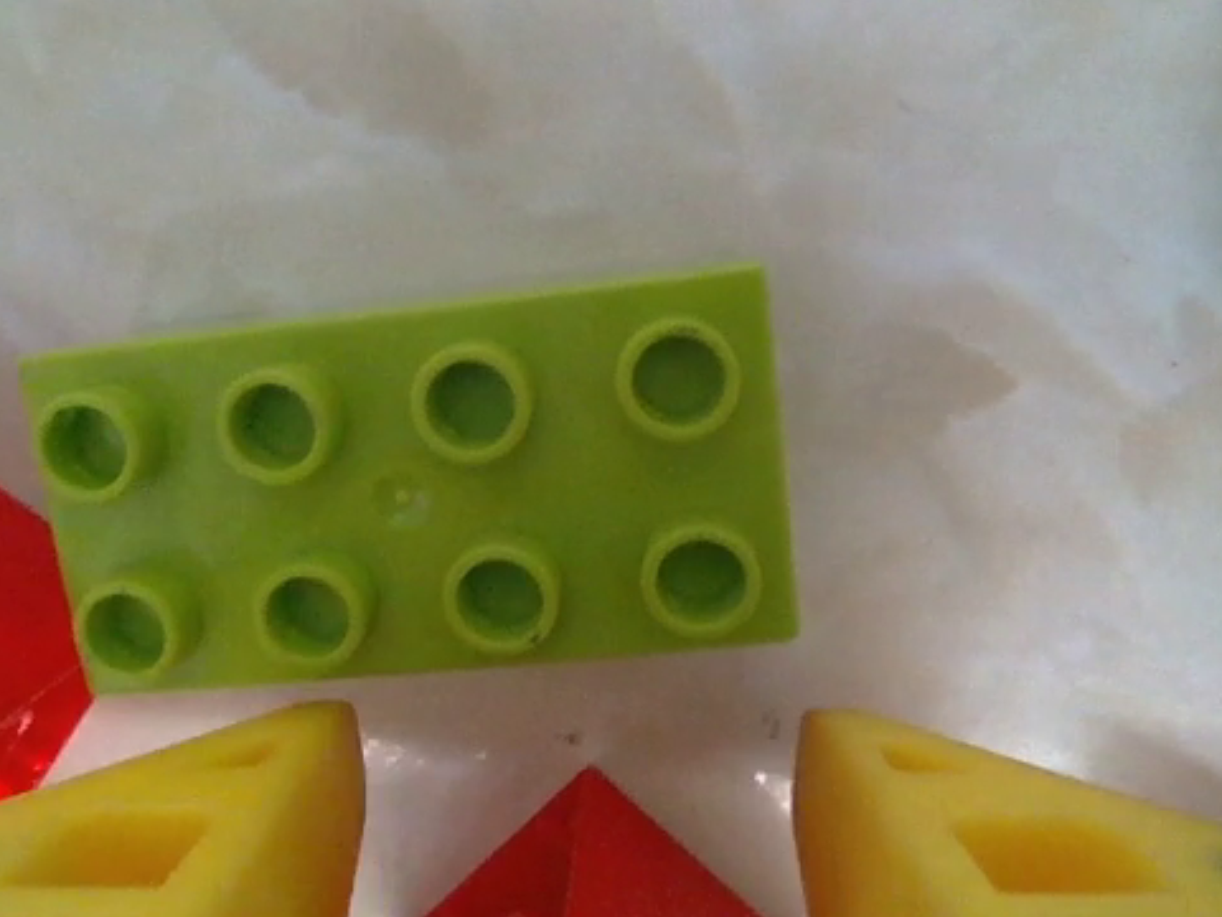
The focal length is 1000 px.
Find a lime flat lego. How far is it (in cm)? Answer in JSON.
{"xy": [410, 473], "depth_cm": 8.1}
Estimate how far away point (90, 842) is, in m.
0.071
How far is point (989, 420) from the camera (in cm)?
9.7
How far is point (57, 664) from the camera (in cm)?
9.4
